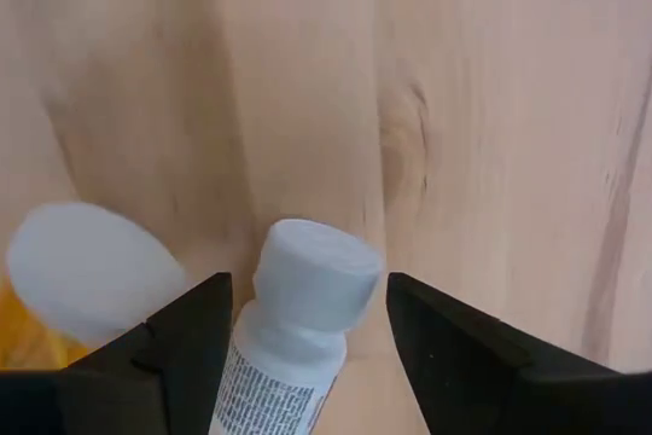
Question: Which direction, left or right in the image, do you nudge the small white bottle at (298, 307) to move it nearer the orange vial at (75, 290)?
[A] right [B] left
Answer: B

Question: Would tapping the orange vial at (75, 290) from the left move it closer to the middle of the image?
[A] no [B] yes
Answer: B

